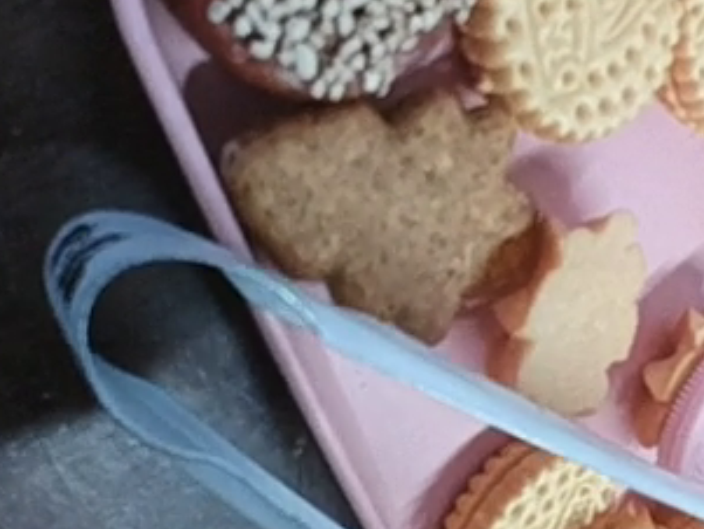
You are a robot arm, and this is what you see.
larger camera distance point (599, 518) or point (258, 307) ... point (599, 518)
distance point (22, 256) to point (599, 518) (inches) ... 5.2
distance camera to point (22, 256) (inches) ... 3.9
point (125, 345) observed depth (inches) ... 4.4
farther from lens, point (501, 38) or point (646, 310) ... point (646, 310)
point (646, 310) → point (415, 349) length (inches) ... 3.1
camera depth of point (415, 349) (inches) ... 4.5
